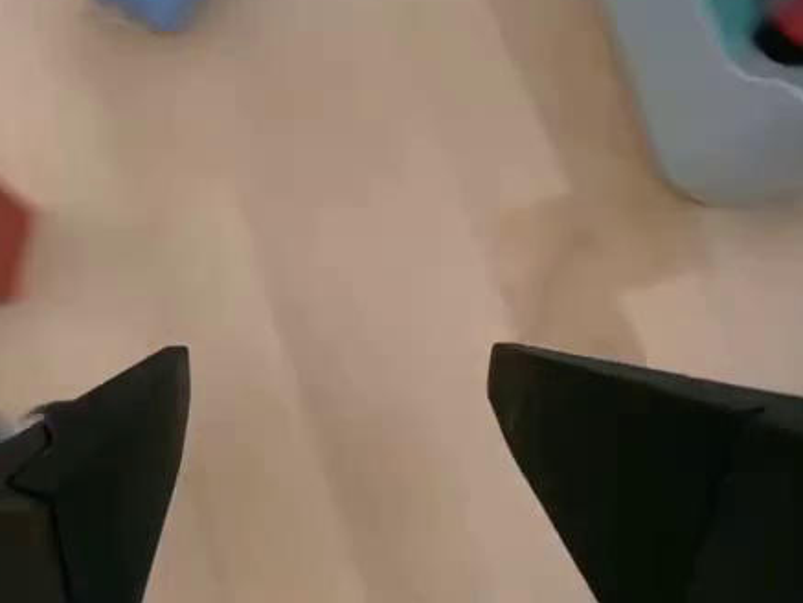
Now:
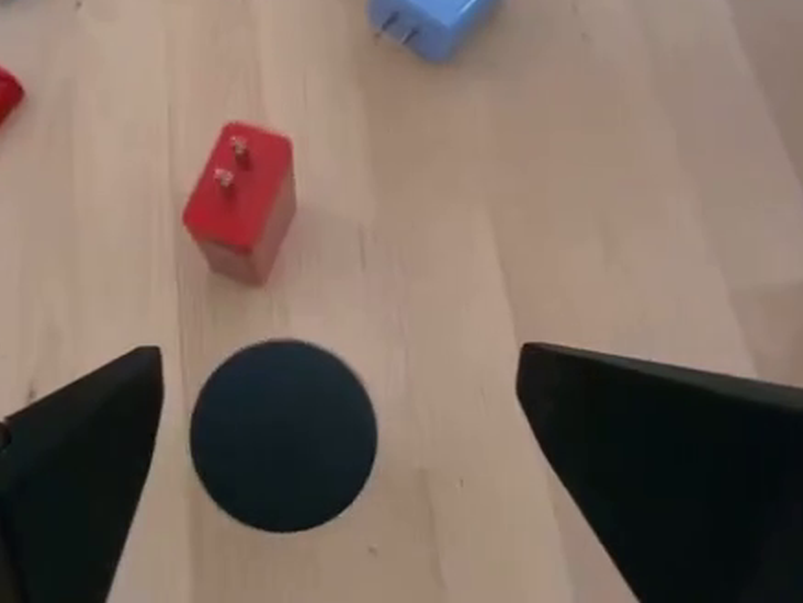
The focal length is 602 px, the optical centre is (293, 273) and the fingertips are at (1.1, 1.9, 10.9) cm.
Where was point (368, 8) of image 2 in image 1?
out of view
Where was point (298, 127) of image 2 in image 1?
[24, 124]
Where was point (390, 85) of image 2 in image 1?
[119, 63]
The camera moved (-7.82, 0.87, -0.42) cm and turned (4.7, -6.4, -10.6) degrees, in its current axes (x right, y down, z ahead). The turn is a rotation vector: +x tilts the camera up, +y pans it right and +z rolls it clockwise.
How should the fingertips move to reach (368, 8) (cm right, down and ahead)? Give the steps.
Match in image 1: out of view, so can't triangulate
Depth by eye: about 29.4 cm
Right of the camera: about 3.7 cm
Down from the camera: about -13.1 cm
Offset = (right, down, depth) - fingertips = (3.7, -13.1, 29.4) - (1.1, 1.9, 10.9) = (2.6, -15.0, 18.5) cm
Between the fingers? no
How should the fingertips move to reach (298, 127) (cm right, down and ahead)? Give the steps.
Match in image 1: (24, 124)
Lens distortion: small
Corrected for the turn = (24, 124) rotated by (-4.7, 6.4, 10.6) degrees = (130, 142)
Parallax in x = 130 - 298 = -168 px
Pixels from centre = 130 - 293 = -163 px
Depth = (focal length * move right - pixels from centre * move ahead) / parallax = (602 * (-7.82) - (-163) * (-0.42)) / (-168) = (-4707.64 - 68.46) / (-168) = -4776.1 / (-168) = 28.4 cm
Right of the camera = (x - centre x) * depth / focal length = (298 - 293) * 28.4 / 602 = 0.2 cm
Down from the camera = (y - centre y) * depth / focal length = (127 - 273) * 28.4 / 602 = -6.9 cm
Offset = (right, down, depth) - fingertips = (0.2, -6.9, 28.4) - (1.1, 1.9, 10.9) = (-0.9, -8.8, 17.5) cm
Between the fingers? no
